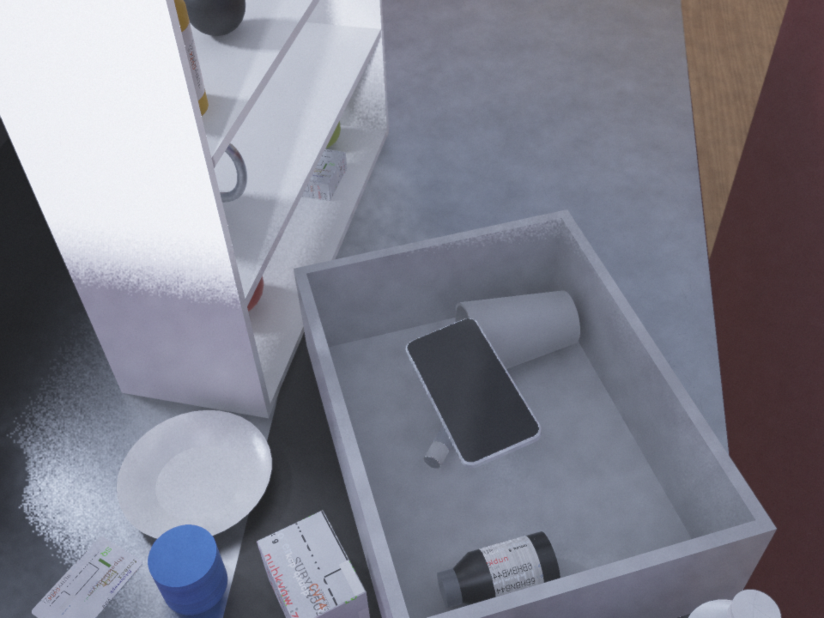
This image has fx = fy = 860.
In this photo, of the cup @ (524, 324) and the cylinder @ (188, 569), the more distant one is the cup.
Weighing the surface at (470, 299) against the phone @ (472, 393) for camera distance, the nearer is the phone @ (472, 393).
Looking through the camera, the surface at (740, 445) is about 1.609 meters away.
From the lens, the card @ (89, 583) is about 0.770 meters away.
Of the two, the surface at (441, 572) and the surface at (322, 449), the one nearest the camera is the surface at (441, 572).
Measured from the camera, the surface at (548, 504) is 0.809 meters away.
